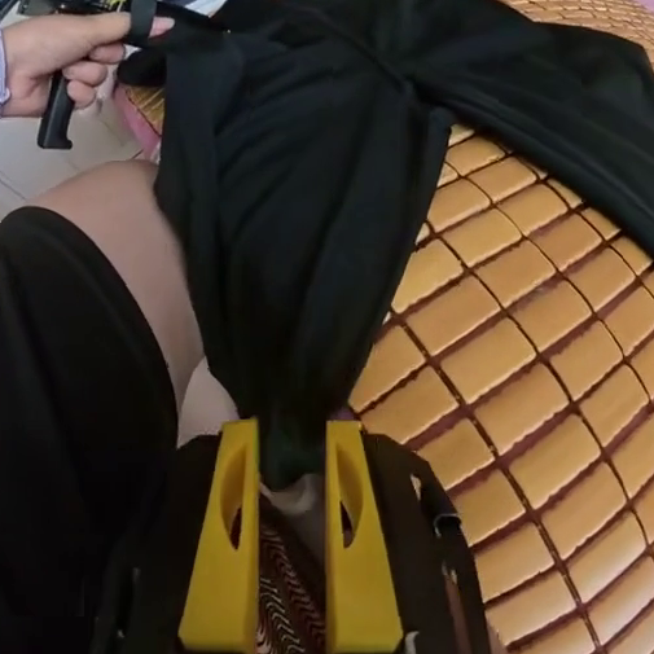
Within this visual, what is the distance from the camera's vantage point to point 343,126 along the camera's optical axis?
0.695 feet

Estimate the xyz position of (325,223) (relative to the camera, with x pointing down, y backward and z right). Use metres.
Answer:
(-0.054, -0.189, 0.000)

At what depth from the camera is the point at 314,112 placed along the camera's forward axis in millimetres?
215

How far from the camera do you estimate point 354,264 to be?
0.18 meters

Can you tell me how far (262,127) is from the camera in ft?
0.70

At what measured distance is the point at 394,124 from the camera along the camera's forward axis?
0.677ft

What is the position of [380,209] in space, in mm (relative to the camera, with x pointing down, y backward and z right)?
(-61, -185, 27)

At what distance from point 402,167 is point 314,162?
0.160 ft

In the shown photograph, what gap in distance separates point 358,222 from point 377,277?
31 mm

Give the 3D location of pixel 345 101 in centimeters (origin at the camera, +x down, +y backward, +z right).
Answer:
(-14.6, -21.8, 1.4)

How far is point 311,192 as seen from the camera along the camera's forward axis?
197 millimetres

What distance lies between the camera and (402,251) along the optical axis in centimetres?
17.7

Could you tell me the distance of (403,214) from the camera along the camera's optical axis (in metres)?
0.18

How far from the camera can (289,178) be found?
0.668ft
